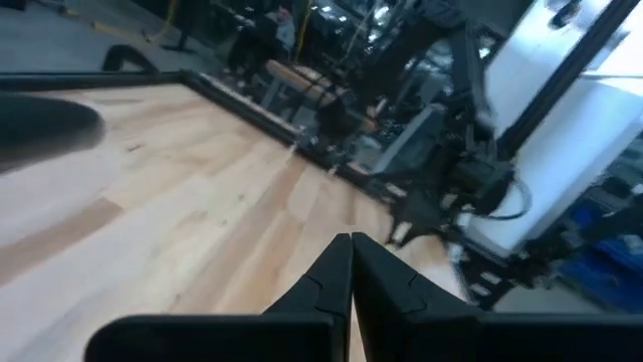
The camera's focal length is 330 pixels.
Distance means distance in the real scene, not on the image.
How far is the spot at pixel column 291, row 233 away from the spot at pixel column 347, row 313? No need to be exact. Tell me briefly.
Straight line: 41 centimetres.

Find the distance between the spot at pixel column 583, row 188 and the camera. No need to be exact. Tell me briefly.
372 centimetres.

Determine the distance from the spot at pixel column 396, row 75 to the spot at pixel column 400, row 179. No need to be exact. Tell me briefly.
My estimate is 25 centimetres.

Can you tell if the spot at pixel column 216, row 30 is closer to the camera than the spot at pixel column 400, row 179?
No

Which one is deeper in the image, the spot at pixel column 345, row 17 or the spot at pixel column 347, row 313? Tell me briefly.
The spot at pixel column 345, row 17, I'd say.

